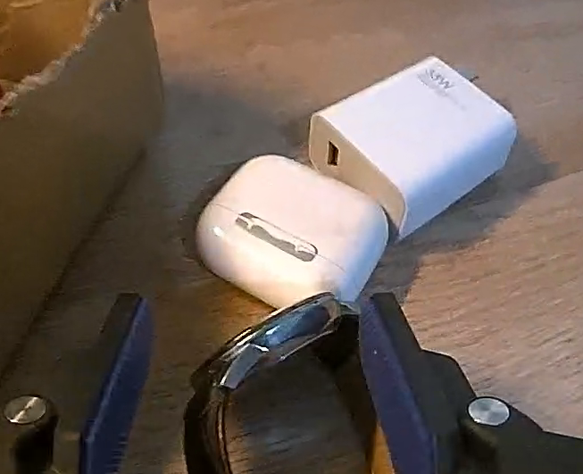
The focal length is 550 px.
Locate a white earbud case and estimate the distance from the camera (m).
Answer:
(293, 228), 0.156 m

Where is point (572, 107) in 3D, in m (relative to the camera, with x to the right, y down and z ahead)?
(0.125, -0.053, 0.217)

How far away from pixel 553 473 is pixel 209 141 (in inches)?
6.51

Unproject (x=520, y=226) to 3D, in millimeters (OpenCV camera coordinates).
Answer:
(80, -2, 182)

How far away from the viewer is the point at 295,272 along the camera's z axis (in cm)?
14.9

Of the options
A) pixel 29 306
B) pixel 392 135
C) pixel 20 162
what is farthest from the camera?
pixel 392 135

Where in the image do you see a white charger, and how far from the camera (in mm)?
(413, 138), 167 mm

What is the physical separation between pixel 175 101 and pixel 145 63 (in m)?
0.045

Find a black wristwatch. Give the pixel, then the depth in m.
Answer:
[262, 433], 0.143 m

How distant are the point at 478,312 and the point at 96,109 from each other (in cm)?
12.9

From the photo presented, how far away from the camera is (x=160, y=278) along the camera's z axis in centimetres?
16.8

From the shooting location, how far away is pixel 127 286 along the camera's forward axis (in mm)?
166

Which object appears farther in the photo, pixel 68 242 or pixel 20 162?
pixel 68 242

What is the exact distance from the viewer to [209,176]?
7.55 inches

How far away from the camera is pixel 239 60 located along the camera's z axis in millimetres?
229

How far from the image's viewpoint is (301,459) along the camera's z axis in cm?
13.9

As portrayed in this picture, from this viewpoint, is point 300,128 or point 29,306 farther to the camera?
point 300,128

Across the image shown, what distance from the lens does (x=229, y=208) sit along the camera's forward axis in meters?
0.159

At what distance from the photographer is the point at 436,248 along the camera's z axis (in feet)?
0.580

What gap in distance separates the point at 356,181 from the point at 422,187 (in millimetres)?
23

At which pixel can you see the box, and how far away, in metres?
[49,150], 0.130 metres
